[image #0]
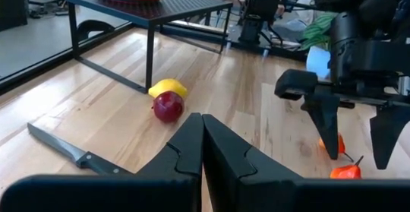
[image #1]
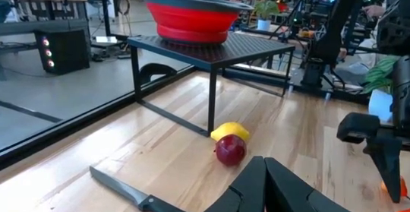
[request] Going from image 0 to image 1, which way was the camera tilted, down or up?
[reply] Up.
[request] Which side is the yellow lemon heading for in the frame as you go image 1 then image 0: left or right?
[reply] Left.
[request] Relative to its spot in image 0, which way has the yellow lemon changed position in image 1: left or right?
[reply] Right.
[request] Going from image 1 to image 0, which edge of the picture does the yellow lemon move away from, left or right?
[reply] Right.
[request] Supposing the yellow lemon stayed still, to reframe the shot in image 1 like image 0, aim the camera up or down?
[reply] Down.
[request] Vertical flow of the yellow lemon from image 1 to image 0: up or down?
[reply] Up.
